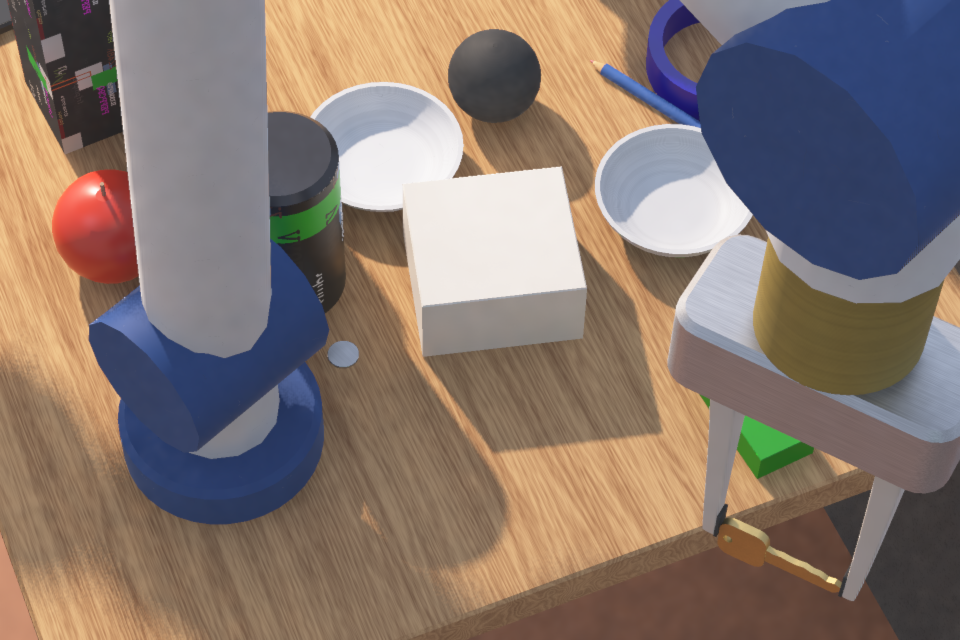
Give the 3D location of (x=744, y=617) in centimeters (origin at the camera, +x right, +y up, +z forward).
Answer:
(24.2, -27.2, 222.9)

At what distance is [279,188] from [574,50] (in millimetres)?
290

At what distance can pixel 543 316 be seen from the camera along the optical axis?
4.533 feet

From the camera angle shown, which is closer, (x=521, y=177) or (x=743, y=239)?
(x=743, y=239)

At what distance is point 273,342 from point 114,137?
0.288m

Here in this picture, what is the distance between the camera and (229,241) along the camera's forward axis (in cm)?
115.0

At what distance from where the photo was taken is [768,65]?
2.325 feet

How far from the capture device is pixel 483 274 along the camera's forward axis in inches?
53.89

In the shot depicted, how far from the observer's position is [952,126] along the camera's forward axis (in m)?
0.702

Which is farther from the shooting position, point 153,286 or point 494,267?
point 494,267

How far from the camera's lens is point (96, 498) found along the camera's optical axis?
134.4 cm

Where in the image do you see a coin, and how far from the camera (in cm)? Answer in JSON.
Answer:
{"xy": [343, 354], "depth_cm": 139.7}

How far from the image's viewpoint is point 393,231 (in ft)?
4.752

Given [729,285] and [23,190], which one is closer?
[729,285]

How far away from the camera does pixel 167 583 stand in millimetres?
1315

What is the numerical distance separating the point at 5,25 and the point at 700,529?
0.546m

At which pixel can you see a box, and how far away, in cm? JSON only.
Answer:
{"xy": [493, 261], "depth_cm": 137.4}

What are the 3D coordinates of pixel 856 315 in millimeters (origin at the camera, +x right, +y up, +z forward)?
(122, 1, 791)

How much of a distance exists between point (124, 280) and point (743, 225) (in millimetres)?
360
